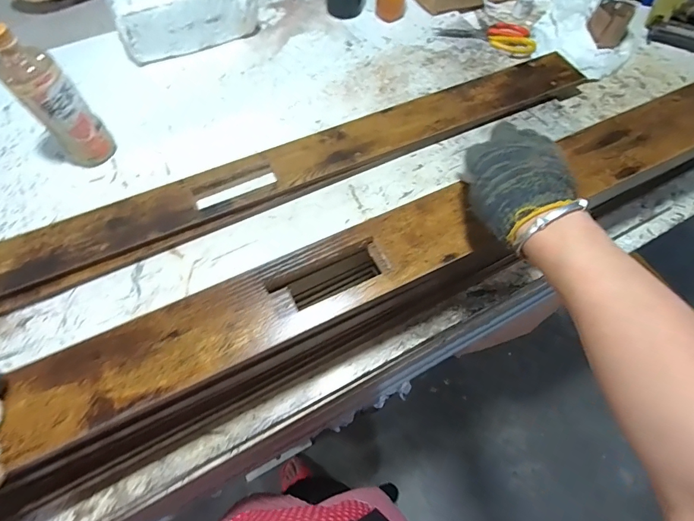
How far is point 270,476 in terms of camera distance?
1180 millimetres

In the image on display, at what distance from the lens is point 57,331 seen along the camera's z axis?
19.48 inches

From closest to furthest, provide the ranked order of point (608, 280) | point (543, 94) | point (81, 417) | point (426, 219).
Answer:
point (608, 280) → point (81, 417) → point (426, 219) → point (543, 94)

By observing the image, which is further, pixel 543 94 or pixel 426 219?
pixel 543 94

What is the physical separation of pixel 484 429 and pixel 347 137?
1.107 m

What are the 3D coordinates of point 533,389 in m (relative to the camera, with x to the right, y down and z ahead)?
(0.613, 0.426, 1.267)

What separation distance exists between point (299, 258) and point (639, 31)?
93.0 centimetres

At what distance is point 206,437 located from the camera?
1.428 ft

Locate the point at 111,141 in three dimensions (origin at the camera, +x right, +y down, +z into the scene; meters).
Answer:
(-0.385, -0.195, 0.629)

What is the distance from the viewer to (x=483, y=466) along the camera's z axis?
1.227m

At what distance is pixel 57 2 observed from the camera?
803 millimetres

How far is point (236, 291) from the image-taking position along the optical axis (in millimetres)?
383

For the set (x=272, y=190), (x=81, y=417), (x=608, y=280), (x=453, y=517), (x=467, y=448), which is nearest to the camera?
(x=608, y=280)

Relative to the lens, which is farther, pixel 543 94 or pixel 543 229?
pixel 543 94

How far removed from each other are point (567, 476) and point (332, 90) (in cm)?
120.7

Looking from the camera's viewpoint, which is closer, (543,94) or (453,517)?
(543,94)

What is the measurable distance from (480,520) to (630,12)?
51.89 inches

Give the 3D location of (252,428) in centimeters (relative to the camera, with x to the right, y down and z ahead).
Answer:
(-10.8, 19.1, 43.8)

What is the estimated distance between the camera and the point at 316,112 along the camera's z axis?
68.0 cm

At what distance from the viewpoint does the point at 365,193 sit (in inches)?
23.39

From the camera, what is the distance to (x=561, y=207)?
11.34 inches

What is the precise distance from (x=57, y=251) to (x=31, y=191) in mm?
163

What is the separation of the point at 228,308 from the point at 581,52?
33.35 inches
